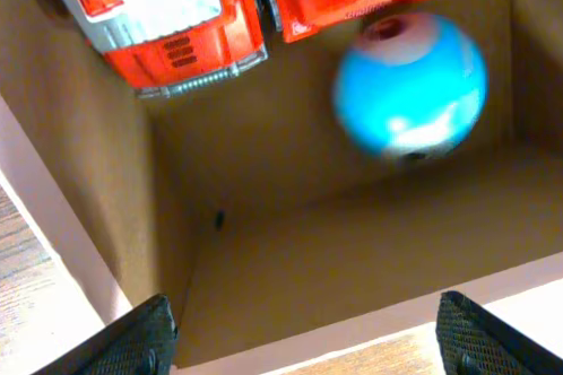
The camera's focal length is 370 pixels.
From the jaws, how far left or right is the blue ball at x=410, y=87? Tell me briefly.
Answer: 3.9 cm to the right.
With 3 cm more along my pointing direction, would I still be short of the blue ball at x=410, y=87? (Y/N)
Answer: Y
In camera terms, does the TCP go up or down to point at the blue ball at x=410, y=87? Answer in a sentence.
Answer: Go up to aim at the blue ball at x=410, y=87.
